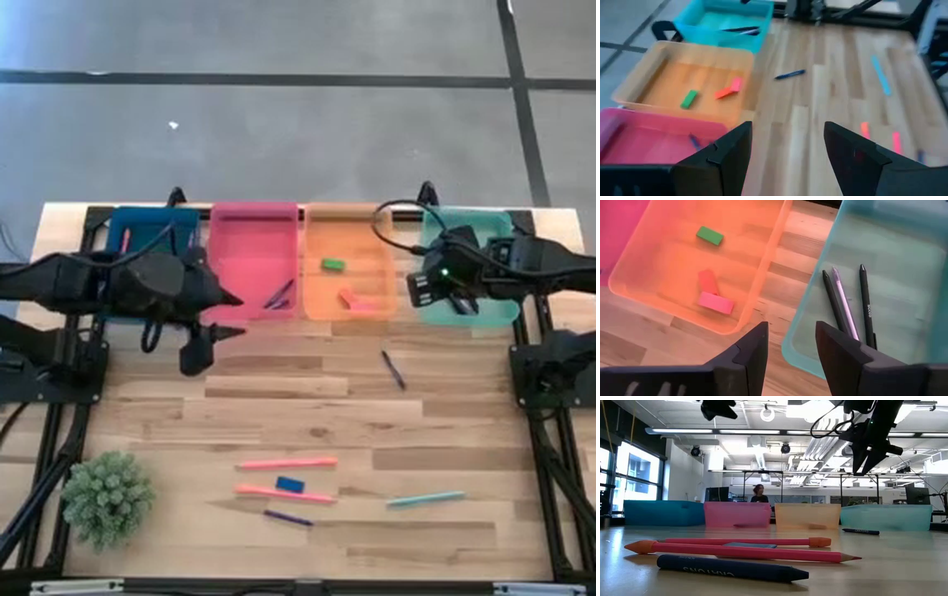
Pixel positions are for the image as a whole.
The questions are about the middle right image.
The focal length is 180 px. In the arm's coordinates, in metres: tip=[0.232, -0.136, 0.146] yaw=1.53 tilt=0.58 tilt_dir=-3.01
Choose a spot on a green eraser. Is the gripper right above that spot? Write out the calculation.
Green eraser: at (709, 236)
Spot straight below the gripper: (796, 333)
Error right in the image ≈ -0.144 m
Error up in the image ≈ 0.160 m
Image right, in the arm's axes = (cos(yaw), sin(yaw)) = (cos(1.53), sin(1.53)) = (0.041, 0.999)
Image up, in the arm's axes = (-sin(yaw), cos(yaw)) = (-0.999, 0.041)
Move = error right * image right + error up * image up = -0.144 * (0.041, 0.999) + 0.160 * (-0.999, 0.041) = (-0.166, -0.137) m
Goal = tip + move = (0.232, -0.136) + (-0.166, -0.137) = (0.066, -0.273) m
Length of the move = sqrt((-0.166)^2 + (-0.137)^2) = 0.215 m
Lined up (within 0.02 m)? 0.215 >= 0.02, so no
